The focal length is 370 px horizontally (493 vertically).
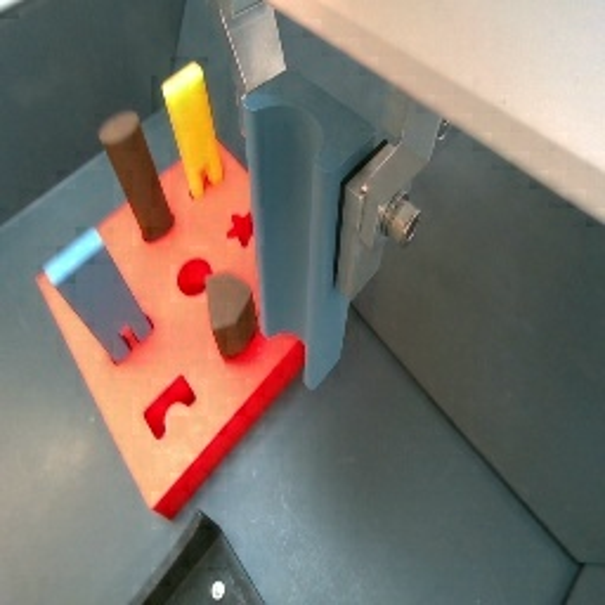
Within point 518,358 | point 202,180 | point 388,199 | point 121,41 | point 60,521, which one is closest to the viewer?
point 388,199

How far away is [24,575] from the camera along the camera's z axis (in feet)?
1.04

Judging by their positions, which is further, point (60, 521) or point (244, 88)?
point (60, 521)

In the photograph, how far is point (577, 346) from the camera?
0.940 feet

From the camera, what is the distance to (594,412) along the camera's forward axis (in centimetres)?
28.4

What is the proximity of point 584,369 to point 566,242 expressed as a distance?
76mm

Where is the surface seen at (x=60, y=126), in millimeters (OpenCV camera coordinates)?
(-308, -173, 478)

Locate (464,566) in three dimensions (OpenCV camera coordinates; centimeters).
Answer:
(14.2, 16.7, 30.8)

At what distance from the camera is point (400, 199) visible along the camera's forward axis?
114 mm

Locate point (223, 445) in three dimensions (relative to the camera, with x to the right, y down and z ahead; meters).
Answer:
(-0.065, 0.097, 0.331)

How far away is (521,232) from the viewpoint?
0.30m

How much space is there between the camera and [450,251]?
337mm

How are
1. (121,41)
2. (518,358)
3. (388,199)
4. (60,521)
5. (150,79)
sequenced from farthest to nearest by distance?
(150,79) → (121,41) → (60,521) → (518,358) → (388,199)

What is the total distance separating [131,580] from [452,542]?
0.28 meters

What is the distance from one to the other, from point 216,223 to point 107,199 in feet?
0.62

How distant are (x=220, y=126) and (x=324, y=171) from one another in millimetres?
429

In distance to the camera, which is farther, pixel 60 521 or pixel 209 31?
pixel 209 31

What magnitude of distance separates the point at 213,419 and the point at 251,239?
147 mm

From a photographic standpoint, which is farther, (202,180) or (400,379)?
(202,180)

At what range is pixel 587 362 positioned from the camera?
28.4 centimetres

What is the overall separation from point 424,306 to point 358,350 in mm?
76

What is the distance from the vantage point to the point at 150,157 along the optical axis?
13.47 inches

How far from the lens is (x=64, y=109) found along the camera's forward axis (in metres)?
0.47
